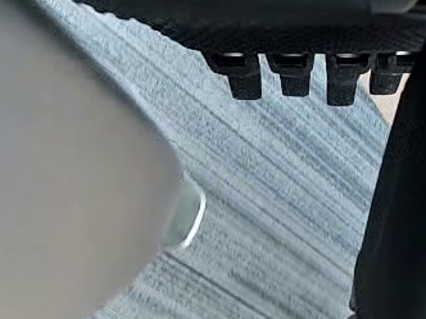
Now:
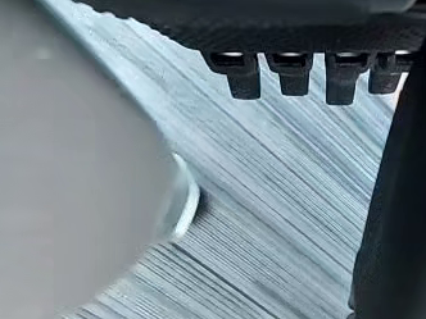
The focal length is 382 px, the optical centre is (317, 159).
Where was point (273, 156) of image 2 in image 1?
[249, 145]
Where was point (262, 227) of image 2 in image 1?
[238, 218]
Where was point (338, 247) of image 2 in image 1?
[317, 236]
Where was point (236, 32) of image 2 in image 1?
on the gripper
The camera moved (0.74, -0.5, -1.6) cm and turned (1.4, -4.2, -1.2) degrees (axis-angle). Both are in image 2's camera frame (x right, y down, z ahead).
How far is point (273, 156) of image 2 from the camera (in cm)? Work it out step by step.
Match in image 1: (249, 145)
Lens distortion: small
With the camera's turn undone = (249, 145) rotated by (-1.4, 4.2, 1.2) degrees = (278, 153)
Shift in x = 278 - 273 = 5 px, too small to triangulate
Depth: about 55.8 cm
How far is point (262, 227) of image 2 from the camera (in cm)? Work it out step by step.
Match in image 1: (238, 218)
Lens distortion: small
With the camera's turn undone = (238, 218) rotated by (-1.4, 4.2, 1.2) degrees = (265, 225)
Shift in x = 265 - 262 = 3 px, too small to triangulate
Depth: about 54.7 cm
